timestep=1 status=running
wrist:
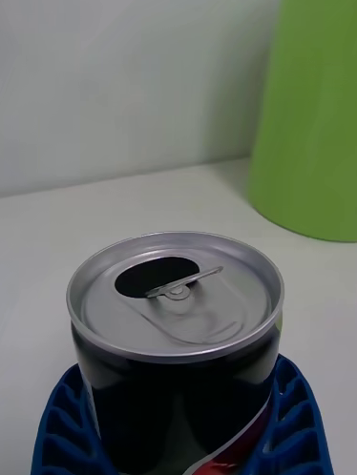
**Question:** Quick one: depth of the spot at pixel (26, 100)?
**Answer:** The camera is 31.8 centimeters from the spot at pixel (26, 100).

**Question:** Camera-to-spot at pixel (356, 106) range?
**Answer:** I'd estimate 26.9 centimeters.

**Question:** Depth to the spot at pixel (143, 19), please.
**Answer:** I'd say 32.2 centimeters.

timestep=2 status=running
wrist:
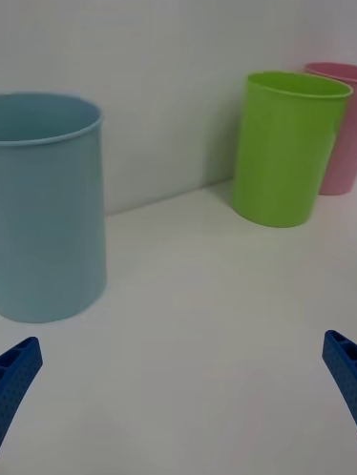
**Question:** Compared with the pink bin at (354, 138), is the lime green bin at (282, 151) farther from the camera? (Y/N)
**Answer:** N

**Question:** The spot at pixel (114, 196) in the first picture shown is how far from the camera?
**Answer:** I'd estimate 36.5 centimeters.

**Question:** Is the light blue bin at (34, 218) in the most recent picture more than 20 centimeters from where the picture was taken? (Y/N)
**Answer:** Y

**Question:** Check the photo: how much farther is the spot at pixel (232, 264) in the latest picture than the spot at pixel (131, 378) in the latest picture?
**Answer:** My estimate is 16.4 centimeters.

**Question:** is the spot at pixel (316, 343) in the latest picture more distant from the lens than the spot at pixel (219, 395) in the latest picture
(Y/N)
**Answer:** Y

